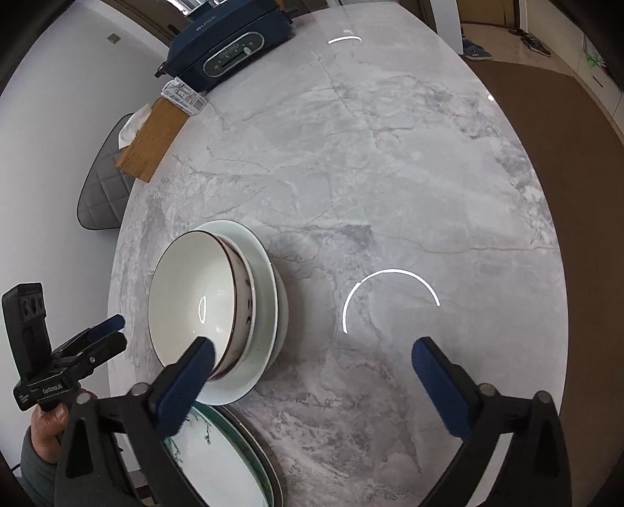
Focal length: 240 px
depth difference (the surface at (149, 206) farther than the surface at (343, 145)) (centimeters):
18.5
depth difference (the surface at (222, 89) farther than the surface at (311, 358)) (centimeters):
22.3
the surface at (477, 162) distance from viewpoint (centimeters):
17.1
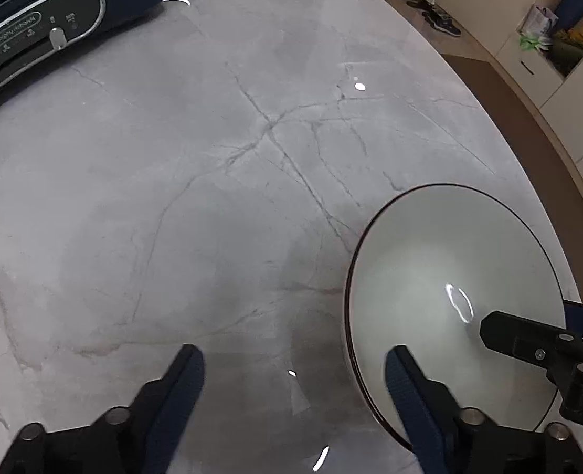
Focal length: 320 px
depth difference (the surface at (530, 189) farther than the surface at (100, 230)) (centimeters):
7.0
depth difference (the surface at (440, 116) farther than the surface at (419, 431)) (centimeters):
16.8
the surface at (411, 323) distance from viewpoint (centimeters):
15.9
